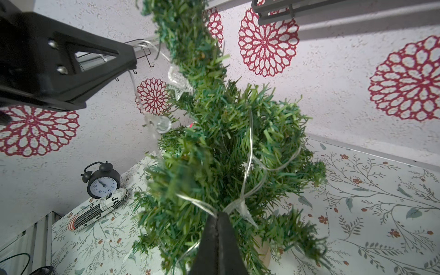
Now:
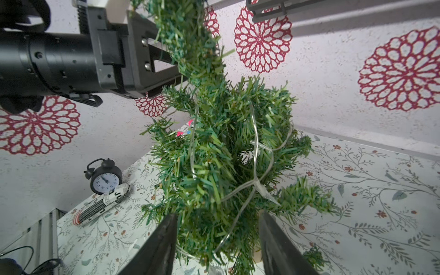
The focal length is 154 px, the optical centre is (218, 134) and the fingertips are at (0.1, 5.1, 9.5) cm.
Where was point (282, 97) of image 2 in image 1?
[288, 113]
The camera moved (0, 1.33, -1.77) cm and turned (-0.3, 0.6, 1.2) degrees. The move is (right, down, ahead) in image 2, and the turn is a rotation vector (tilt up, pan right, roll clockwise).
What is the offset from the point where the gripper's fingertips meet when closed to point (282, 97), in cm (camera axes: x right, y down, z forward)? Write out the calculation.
Match in image 1: (288, 113)
Lens distortion: small, but non-square pixels can throw off triangulation
Depth by eye ≈ 16.0 cm
Right of the camera ≈ 6.7 cm
Down from the camera ≈ -3.6 cm
Offset = (right, down, depth) − fingertips = (6.7, -3.6, 16.0) − (0.1, 5.1, 9.5) = (6.6, -8.7, 6.5) cm
Between the fingers? no
